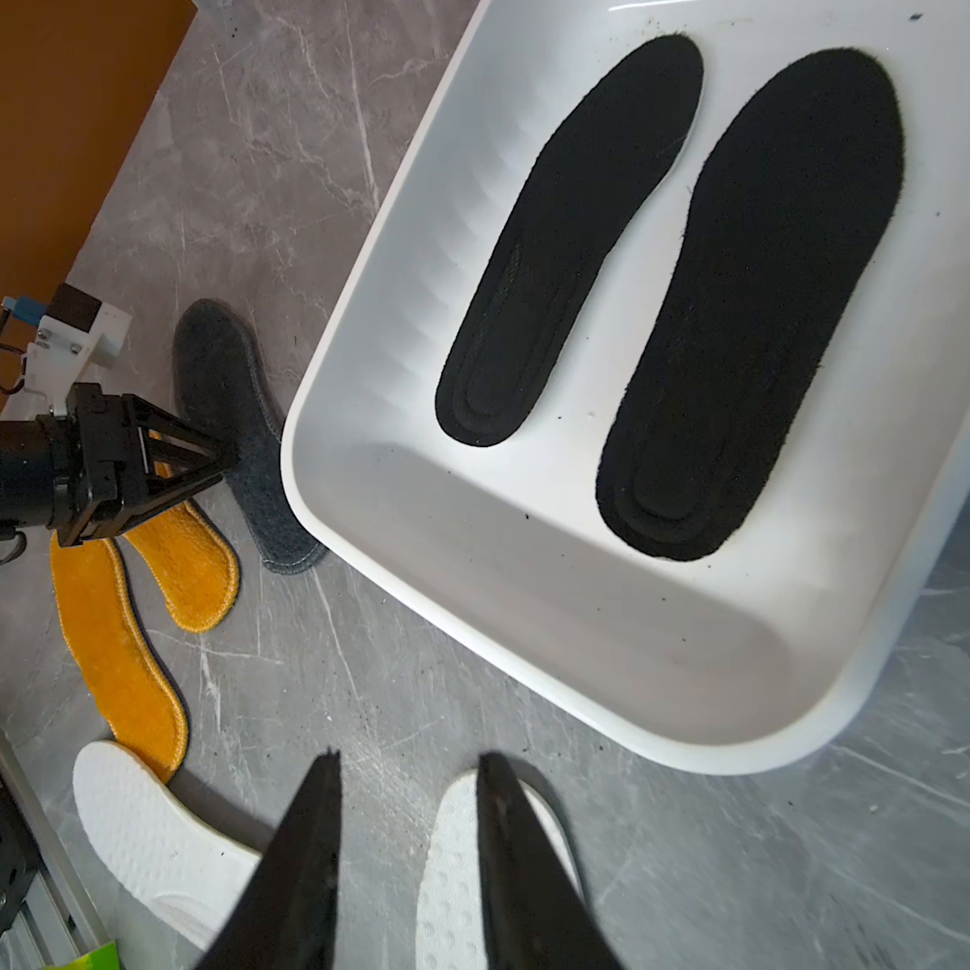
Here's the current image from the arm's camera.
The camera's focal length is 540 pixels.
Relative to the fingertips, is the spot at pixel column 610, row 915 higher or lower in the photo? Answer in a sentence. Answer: The spot at pixel column 610, row 915 is lower in the photo.
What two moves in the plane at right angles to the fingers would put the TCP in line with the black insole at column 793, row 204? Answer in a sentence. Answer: The offset is 172mm right and 81mm up.
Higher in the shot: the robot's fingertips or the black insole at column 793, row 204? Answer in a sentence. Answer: The black insole at column 793, row 204 is higher in the shot.
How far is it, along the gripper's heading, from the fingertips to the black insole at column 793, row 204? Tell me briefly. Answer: 209mm ahead.
